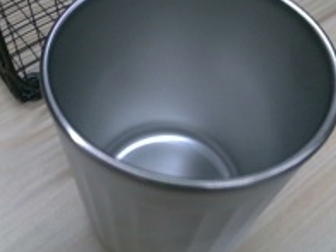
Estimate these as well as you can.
* **nearest pick (the point at (177,198), the steel mug at (191,121)):** The point at (177,198).
* **measured depth of the point at (269,232):** 18 centimetres.
* **dist the steel mug at (191,121) to the point at (101,124):** 5 centimetres.
* **extra depth of the point at (101,124) over the point at (264,14):** 4 centimetres.
* **the point at (213,233) z-depth:** 12 centimetres.
* **the point at (259,110) depth estimate:** 16 centimetres.
